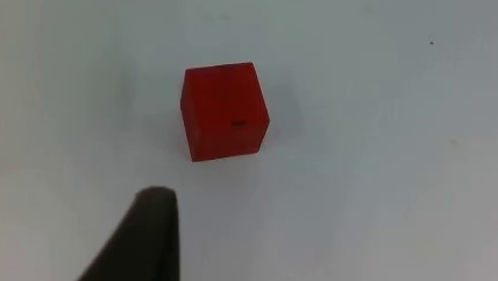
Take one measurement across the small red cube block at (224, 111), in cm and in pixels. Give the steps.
Real size ≈ 6.4 cm
Endpoints: (218, 66), (230, 155)
Apparent size = √((230 - 218)² + (155 - 66)²) = 90 px
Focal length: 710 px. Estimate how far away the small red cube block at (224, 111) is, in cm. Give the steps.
Depth = focal length · real size / apparent size = 710 · 6.4 / 90 = 50.5 cm
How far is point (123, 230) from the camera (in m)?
0.098
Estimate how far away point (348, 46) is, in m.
0.591
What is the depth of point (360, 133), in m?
0.540
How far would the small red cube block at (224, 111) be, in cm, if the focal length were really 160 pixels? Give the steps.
Depth = focal length · real size / apparent size = 160 · 6.4 / 90 = 11.4 cm
